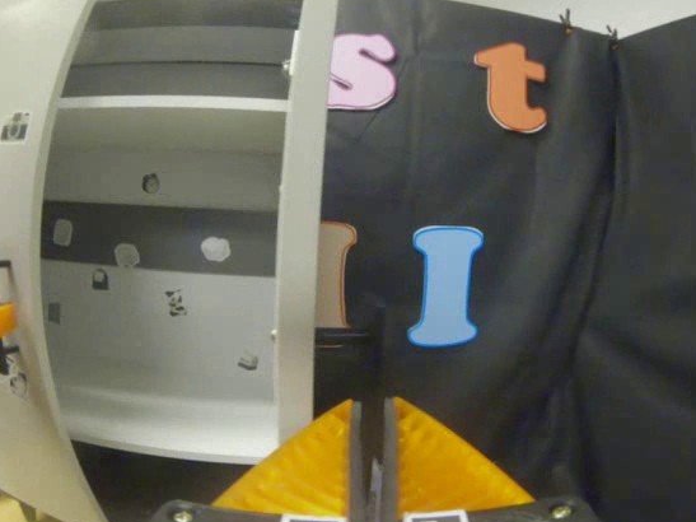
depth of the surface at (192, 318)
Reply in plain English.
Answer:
It's about 78.5 centimeters away.
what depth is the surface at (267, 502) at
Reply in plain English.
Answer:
It's about 8.3 centimeters away.
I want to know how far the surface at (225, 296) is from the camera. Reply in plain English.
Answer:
About 79.2 centimeters.
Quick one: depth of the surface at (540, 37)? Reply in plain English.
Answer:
Roughly 71.5 centimeters from the viewpoint.
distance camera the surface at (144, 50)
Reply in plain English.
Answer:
Estimated at 57.1 centimeters.
